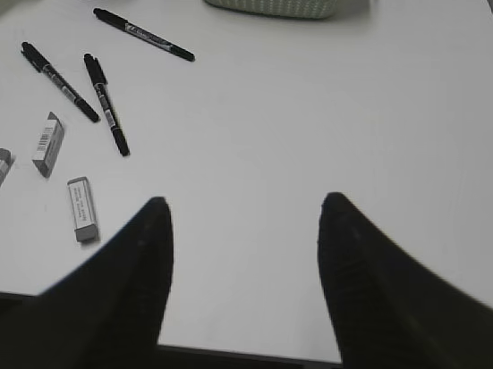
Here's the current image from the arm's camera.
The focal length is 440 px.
Where is the slim black clipped pen located at x=93, y=65 left-right relative to the gripper fingers, and how far?
Left by 15.3 centimetres.
How far does the hand need to go straight ahead to be even with the slim black clipped pen located at x=93, y=65?
34.8 centimetres.
